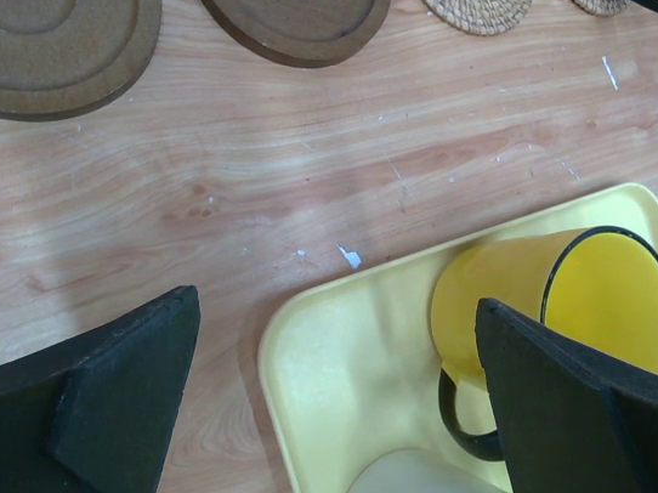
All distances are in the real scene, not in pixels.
Could you work out the distance between pixel (403, 347) and pixel (614, 17)? Roughly is fine. About 30 centimetres.
Range to pixel (614, 17)? Roughly is fine. About 35 centimetres.
camera to pixel (528, 255) distance pls
Roughly is fine. About 21 centimetres.
what depth is pixel (403, 347) at
Roughly is fine. About 26 centimetres.
